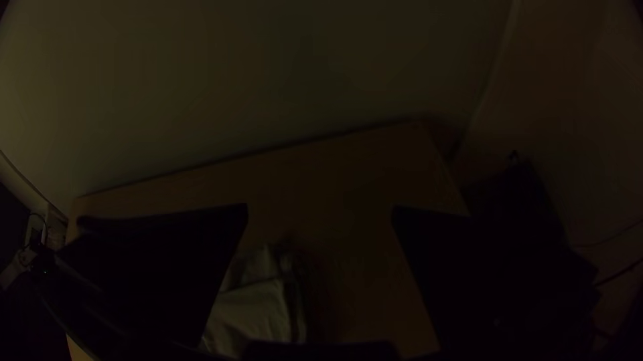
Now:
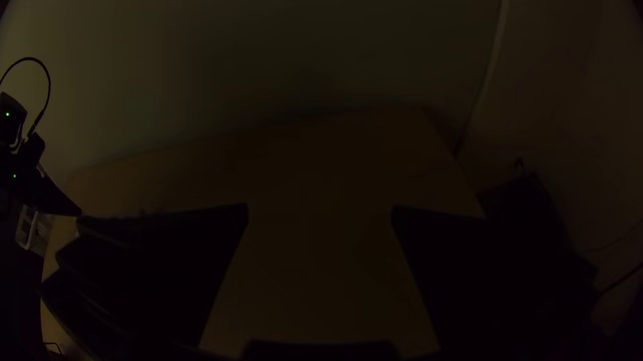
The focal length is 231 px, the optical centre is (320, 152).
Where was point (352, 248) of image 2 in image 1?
[361, 279]
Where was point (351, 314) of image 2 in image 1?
[363, 334]
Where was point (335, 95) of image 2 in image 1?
[336, 115]
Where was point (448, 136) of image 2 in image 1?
[446, 139]
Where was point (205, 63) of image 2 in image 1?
[197, 93]
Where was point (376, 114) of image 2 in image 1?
[378, 134]
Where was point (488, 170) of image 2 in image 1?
[483, 163]
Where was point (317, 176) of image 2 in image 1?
[324, 209]
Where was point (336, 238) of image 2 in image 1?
[347, 271]
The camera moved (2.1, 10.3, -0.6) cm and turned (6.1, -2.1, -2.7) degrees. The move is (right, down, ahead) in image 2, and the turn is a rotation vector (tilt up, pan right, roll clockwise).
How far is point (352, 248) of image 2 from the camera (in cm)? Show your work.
Match in image 1: (361, 279)
Lens distortion: too large to triangulate
Depth: about 30.3 cm
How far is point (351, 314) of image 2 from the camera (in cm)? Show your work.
Match in image 1: (363, 334)
Lens distortion: too large to triangulate
Depth: about 23.8 cm
